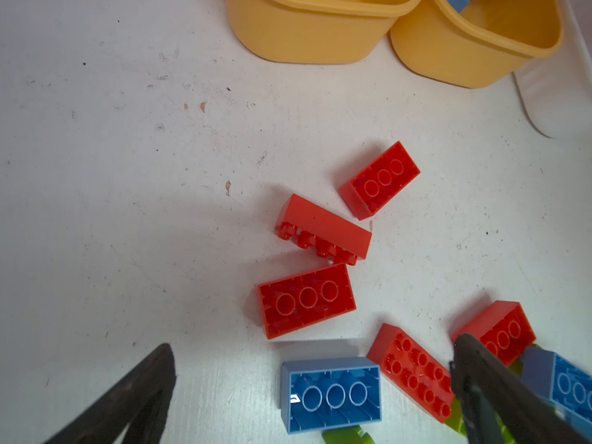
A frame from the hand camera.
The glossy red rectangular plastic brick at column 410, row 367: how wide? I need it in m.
0.031

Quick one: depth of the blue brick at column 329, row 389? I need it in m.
0.158

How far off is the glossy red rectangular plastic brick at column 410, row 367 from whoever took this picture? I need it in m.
0.181

